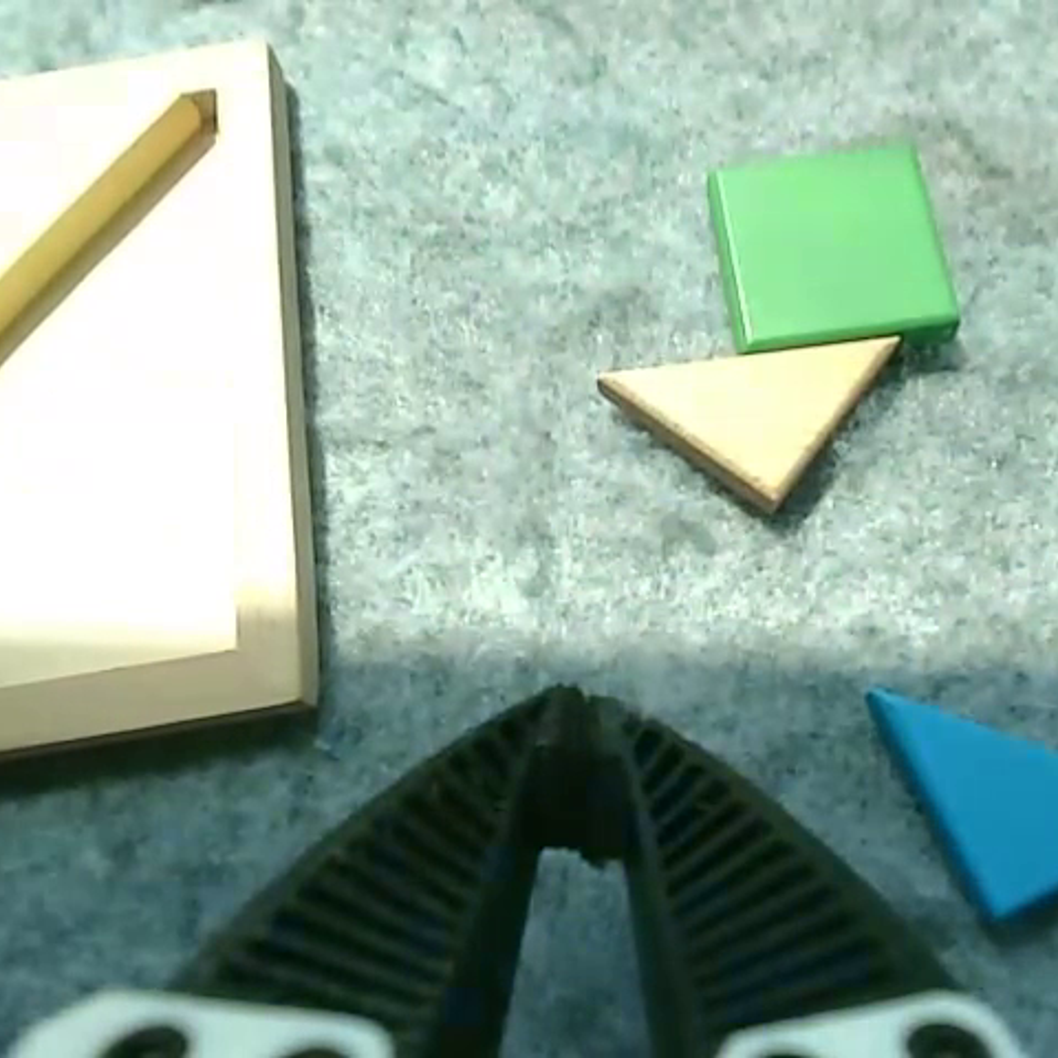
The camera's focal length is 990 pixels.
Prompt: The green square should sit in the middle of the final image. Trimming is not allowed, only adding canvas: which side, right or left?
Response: right

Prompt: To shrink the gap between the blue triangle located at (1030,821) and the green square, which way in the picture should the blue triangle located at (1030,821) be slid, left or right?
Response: left

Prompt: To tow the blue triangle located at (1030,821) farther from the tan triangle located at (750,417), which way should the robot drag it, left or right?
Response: right

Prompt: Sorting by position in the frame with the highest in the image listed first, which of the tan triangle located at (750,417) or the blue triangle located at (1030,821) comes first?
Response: the tan triangle

